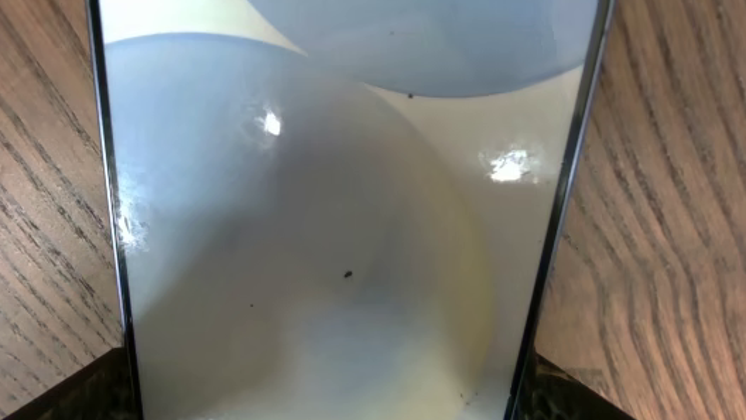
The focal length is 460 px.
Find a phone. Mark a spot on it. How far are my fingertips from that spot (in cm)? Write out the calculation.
Where the fingertips would meet: at (327, 375), depth ≈ 9.5 cm
Phone: at (345, 96), depth ≈ 7.4 cm
Ahead = object depth - fingertip depth = 7.4 - 9.5 = -2.1 cm
Right of the fingertips ≈ 0.3 cm
Down from the fingertips ≈ -5.2 cm
Total distance = sqrt(ahead^2 + right^2 + down^2) = sqrt((-2.1)^2 + 0.3^2 + (-5.2)^2) = 5.6 cm
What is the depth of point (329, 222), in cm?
8.0
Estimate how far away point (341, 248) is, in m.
0.081
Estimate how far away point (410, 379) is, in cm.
8.8
